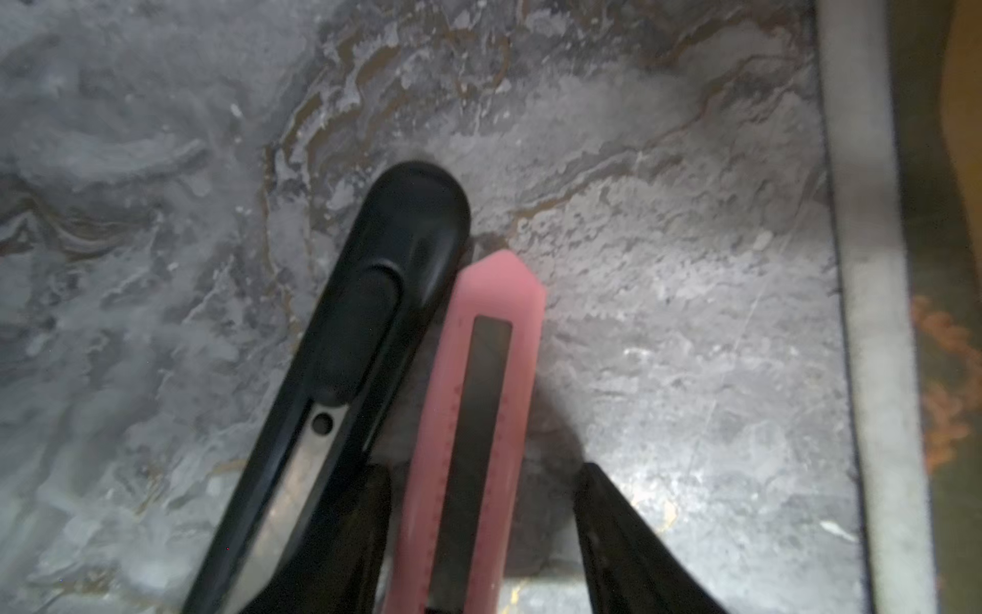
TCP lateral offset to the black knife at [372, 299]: Left 2.7 centimeters
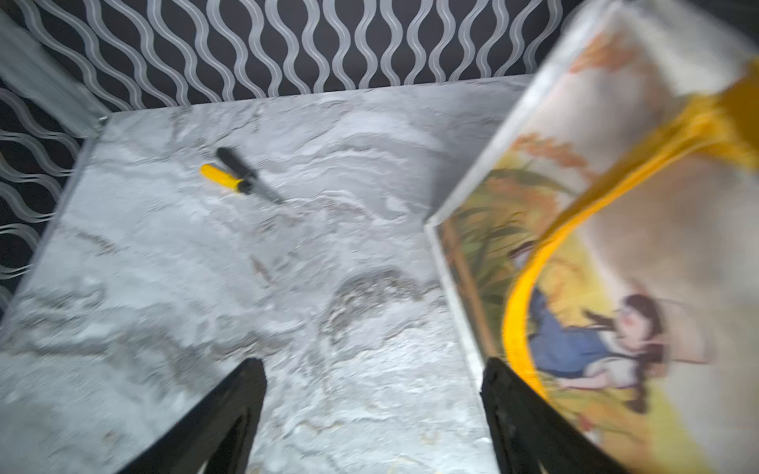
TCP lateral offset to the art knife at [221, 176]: Left 20.9 centimeters
